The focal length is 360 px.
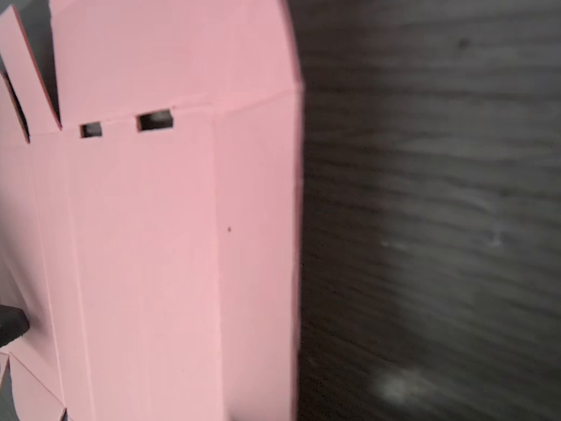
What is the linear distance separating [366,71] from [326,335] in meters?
0.053

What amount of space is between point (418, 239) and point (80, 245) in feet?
0.425

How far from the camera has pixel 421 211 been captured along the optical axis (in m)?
0.069

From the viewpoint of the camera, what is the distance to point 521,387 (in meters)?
0.062

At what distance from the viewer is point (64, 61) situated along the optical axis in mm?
127

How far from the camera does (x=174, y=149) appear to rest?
94 mm

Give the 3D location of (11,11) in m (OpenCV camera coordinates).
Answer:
(-0.111, -0.077, 0.149)

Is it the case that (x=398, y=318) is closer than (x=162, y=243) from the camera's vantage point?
Yes

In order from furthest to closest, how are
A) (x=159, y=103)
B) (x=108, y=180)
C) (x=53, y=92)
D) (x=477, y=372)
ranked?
(x=53, y=92) → (x=108, y=180) → (x=159, y=103) → (x=477, y=372)

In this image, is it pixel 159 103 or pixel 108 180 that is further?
pixel 108 180

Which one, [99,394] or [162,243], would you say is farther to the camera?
[99,394]

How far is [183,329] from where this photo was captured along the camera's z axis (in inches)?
4.09

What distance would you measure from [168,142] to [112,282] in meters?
0.062

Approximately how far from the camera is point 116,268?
0.125 metres

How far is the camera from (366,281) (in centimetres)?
7.7

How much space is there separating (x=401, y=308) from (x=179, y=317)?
6.4 cm

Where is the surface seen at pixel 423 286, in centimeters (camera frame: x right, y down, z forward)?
(2.7, 1.4, 7.0)

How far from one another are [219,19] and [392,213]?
50mm

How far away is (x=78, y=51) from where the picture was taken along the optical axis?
0.392 ft

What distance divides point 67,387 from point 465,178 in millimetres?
208

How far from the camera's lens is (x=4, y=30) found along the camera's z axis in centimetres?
15.8

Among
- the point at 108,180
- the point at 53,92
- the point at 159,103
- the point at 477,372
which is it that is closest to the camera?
the point at 477,372

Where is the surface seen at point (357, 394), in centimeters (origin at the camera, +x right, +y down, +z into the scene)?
(1.7, 4.0, 8.1)
